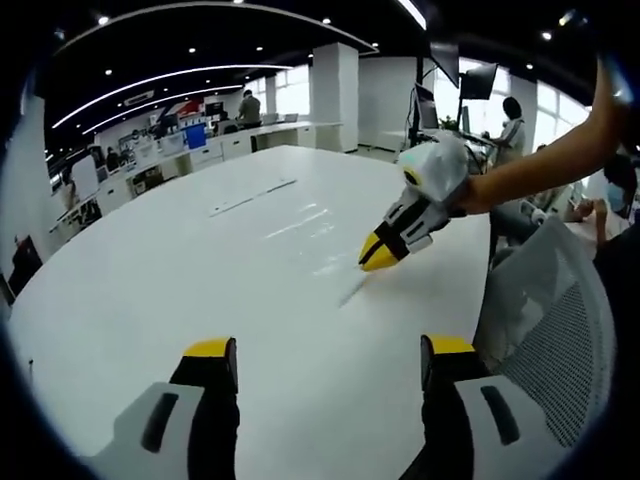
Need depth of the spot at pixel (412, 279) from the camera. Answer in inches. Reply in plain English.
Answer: In camera coordinates, the spot at pixel (412, 279) has a depth of 12.0 inches.
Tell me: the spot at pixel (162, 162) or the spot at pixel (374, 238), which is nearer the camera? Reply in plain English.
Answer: Between the spot at pixel (162, 162) and the spot at pixel (374, 238), the lens is nearest to the spot at pixel (374, 238).
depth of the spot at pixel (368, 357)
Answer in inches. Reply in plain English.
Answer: By my estimate, the spot at pixel (368, 357) is 8.2 inches from the camera.
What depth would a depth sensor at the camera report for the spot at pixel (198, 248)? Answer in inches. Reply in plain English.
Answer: The camera sees the spot at pixel (198, 248) at a depth of 14.7 inches.
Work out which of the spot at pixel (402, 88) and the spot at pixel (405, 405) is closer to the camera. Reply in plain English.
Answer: Looking at the spot at pixel (402, 88) and the spot at pixel (405, 405), what sits nearer the lens is the spot at pixel (405, 405).
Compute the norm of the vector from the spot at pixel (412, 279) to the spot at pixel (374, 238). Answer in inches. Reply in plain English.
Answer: The direct distance between the spot at pixel (412, 279) and the spot at pixel (374, 238) works out to 3.6 inches.
